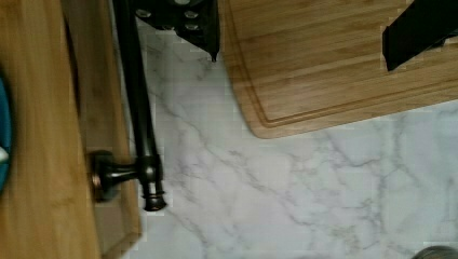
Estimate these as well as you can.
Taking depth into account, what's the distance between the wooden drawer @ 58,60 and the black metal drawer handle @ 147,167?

13.0 cm

